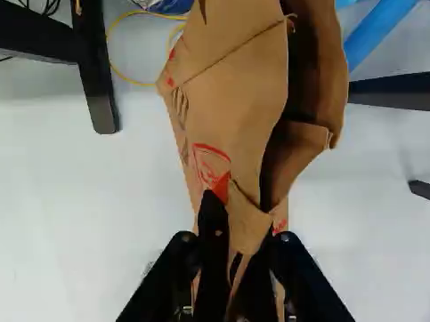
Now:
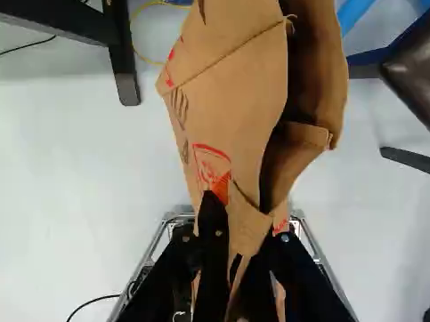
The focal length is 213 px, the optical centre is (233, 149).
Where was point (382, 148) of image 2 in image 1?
[410, 182]
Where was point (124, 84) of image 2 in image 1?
[98, 109]
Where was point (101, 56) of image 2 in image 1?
[71, 76]
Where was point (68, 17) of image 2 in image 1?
[4, 29]
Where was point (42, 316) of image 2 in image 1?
out of view
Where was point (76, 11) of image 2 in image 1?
[17, 21]
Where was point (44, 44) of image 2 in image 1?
[5, 61]
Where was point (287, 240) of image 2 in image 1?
on the gripper
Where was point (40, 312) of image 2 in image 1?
out of view
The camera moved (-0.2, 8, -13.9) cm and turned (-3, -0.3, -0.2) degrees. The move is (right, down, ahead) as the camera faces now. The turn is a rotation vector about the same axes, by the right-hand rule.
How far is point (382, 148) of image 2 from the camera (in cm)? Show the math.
In image 1: (410, 182)
Lens distortion: small
Corrected for the turn = (410, 182) rotated by (3, 0.3, 0.2) degrees = (411, 171)
Parallax in x = 411 - 382 = 29 px
Pixels from centre = 411 - 233 = 178 px
Depth = (focal length · move right - pixels from centre · move ahead) / parallax = (213 · (-0.2) - 178 · (-13.9)) / 29 = (-42.6 - (-2474.2)) / 29 = 2431.6 / 29 = 83.8 cm
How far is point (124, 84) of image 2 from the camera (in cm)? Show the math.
In image 1: (98, 109)
Lens distortion: small
Corrected for the turn = (98, 109) rotated by (3, 0.3, 0.2) degrees = (98, 97)
Parallax in x = 98 - 124 = -26 px
Pixels from centre = 98 - 233 = -135 px
Depth = (focal length · move right - pixels from centre · move ahead) / parallax = (213 · (-0.2) - (-135) · (-13.9)) / (-26) = (-42.6 - 1876.5) / (-26) = -1919.1 / (-26) = 73.8 cm
